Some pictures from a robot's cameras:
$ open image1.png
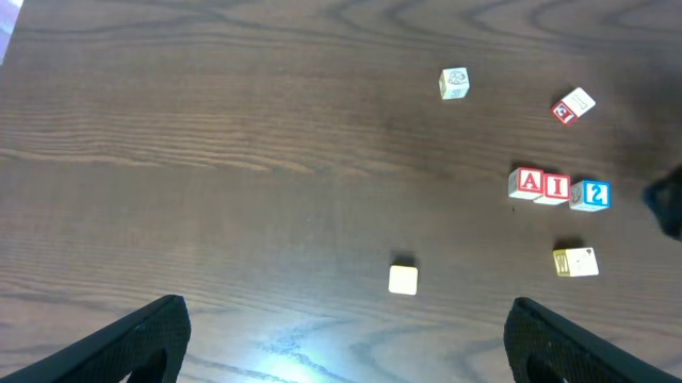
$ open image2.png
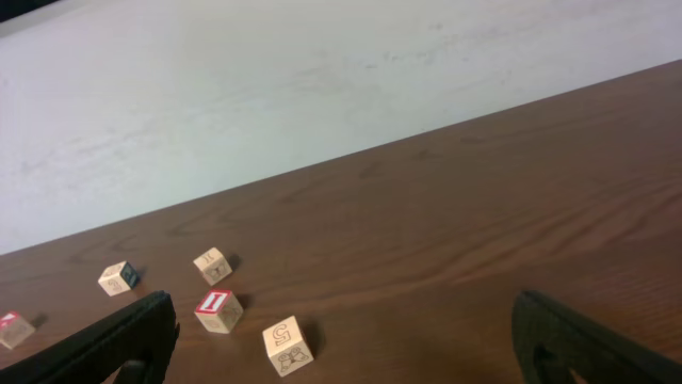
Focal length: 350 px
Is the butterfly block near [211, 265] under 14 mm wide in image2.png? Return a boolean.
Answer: False
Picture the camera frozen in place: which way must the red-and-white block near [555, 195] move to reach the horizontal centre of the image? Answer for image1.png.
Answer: left
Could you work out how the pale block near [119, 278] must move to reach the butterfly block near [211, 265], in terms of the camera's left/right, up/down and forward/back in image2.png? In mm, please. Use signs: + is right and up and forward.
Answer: 137, 27, -43
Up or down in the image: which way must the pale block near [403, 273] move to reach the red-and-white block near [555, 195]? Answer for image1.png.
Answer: up
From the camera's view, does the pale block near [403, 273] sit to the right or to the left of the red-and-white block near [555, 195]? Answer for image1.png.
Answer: left
